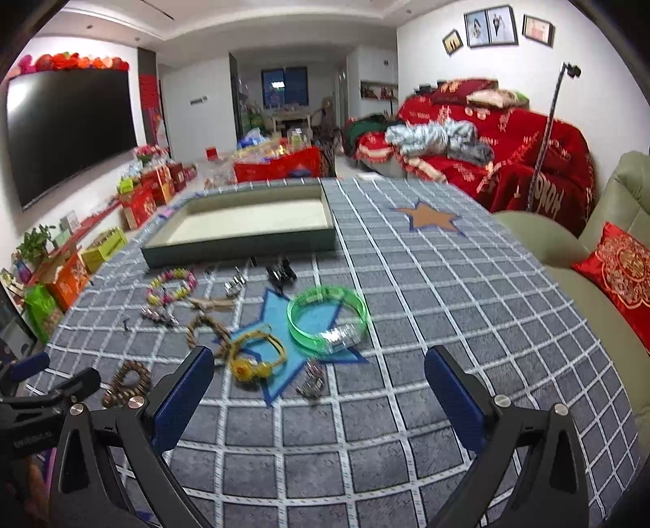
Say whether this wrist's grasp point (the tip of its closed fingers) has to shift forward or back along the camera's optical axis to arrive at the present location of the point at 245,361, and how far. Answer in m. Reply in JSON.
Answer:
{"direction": "forward", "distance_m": 0.057}

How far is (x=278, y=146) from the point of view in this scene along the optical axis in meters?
1.141

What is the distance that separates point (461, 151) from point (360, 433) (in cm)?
176.4

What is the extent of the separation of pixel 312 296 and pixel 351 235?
14.9 centimetres

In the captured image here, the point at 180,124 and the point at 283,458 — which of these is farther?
the point at 180,124

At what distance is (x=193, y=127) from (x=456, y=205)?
5.043 metres

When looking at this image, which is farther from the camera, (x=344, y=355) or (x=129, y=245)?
(x=129, y=245)

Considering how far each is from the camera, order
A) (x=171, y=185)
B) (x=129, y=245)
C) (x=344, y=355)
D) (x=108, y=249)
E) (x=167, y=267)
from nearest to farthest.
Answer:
(x=344, y=355) < (x=167, y=267) < (x=129, y=245) < (x=108, y=249) < (x=171, y=185)

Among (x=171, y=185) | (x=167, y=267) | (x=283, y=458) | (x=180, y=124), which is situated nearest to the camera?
(x=283, y=458)

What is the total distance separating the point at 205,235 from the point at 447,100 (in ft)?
7.802

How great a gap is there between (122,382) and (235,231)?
0.286 meters

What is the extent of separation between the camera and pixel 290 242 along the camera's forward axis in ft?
1.052

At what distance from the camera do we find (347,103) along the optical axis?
4.333 m

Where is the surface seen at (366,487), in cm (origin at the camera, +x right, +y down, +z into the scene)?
(3.1, 13.4, 11.5)

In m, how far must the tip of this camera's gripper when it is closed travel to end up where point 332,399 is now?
0.071

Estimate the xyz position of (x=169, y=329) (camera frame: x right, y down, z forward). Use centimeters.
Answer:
(-15.9, 5.5, 23.0)

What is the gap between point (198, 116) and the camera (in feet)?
11.942

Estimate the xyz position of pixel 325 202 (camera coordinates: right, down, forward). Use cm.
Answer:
(1.2, -12.6, 41.0)

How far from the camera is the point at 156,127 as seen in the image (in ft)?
8.629

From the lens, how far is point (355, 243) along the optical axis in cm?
34.8

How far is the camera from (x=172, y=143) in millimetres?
3770

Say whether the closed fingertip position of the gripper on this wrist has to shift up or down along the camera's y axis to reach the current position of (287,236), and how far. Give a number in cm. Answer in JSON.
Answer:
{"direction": "up", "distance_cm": 8.9}

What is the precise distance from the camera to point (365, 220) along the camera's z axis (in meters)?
0.408

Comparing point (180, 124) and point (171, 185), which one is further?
point (180, 124)

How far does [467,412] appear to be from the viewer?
6.3 centimetres

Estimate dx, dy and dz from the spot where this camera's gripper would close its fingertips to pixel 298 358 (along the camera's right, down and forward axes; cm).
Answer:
(-1.8, 3.2, 7.6)

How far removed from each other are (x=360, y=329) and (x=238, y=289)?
14.6cm
